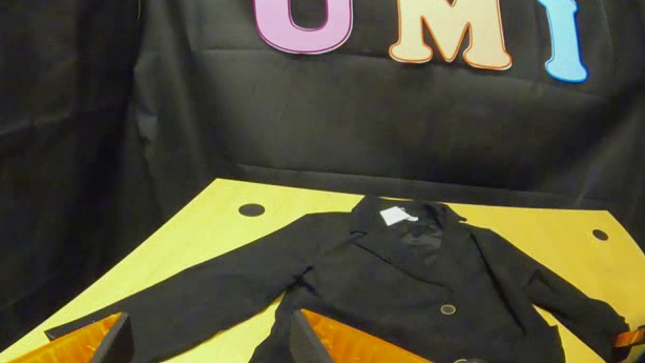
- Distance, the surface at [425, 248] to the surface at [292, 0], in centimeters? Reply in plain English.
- That's roughly 70.2 centimetres.
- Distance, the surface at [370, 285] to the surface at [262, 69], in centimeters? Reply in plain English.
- That's roughly 65.5 centimetres.
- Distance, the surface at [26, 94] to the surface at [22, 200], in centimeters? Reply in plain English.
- That's roughly 23.5 centimetres.
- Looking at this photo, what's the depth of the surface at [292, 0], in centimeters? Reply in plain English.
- Close to 72.7 centimetres.
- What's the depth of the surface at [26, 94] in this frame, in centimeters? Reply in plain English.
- That's 40.2 centimetres.
